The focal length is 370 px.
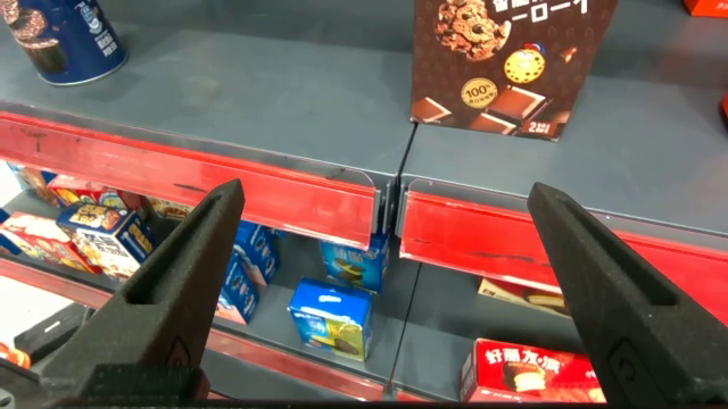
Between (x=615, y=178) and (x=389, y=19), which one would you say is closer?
(x=615, y=178)

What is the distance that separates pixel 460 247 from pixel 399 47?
0.184 m

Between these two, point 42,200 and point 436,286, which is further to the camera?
point 42,200

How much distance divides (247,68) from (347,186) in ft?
0.501

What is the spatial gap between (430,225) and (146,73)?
0.879 ft

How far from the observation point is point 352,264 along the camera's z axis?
0.525m

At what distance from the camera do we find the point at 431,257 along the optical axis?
0.747 ft

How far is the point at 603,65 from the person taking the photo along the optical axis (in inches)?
10.89

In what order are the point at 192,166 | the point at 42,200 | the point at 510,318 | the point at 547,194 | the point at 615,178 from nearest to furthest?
the point at 547,194 < the point at 615,178 < the point at 192,166 < the point at 510,318 < the point at 42,200

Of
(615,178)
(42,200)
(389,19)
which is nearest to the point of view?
(615,178)

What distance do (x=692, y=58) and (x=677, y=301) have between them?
0.297 m

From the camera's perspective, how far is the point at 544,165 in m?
0.215

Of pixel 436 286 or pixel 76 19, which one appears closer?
pixel 76 19

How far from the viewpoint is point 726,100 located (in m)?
0.234

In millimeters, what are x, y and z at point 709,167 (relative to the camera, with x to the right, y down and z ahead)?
(194, -21, 207)

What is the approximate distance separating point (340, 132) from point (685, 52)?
0.270 metres

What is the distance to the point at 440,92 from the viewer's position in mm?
224

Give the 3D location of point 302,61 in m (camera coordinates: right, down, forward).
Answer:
(-0.050, -0.117, 0.304)

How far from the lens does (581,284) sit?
0.306 feet

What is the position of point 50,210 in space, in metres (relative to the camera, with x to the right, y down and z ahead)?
(-0.586, 0.011, 0.692)

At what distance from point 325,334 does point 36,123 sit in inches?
14.50

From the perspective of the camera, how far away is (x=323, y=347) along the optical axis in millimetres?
512

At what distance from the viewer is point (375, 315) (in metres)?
0.557
